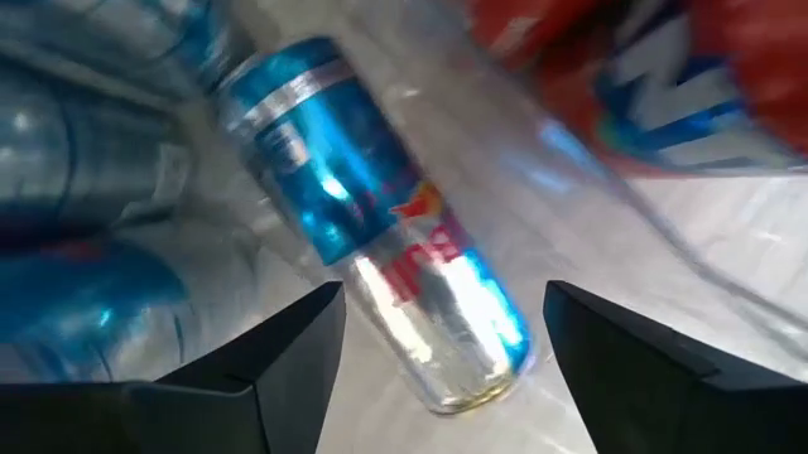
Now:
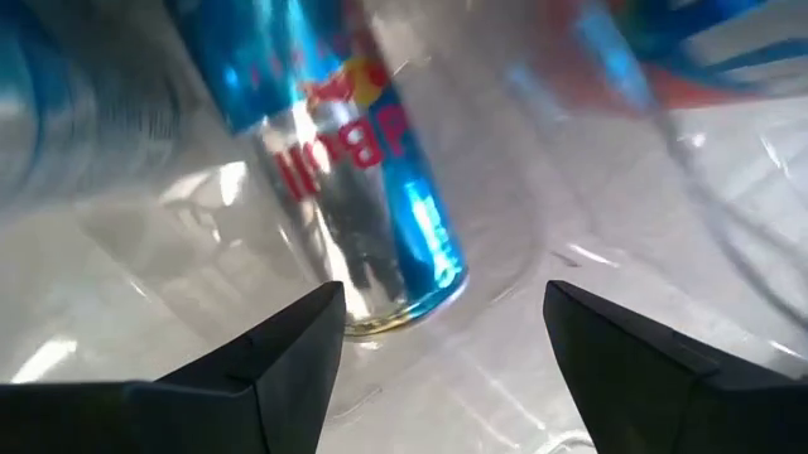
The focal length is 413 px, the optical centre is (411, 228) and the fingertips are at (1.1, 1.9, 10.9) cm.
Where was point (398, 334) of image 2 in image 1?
[484, 410]
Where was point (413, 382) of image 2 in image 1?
[492, 451]
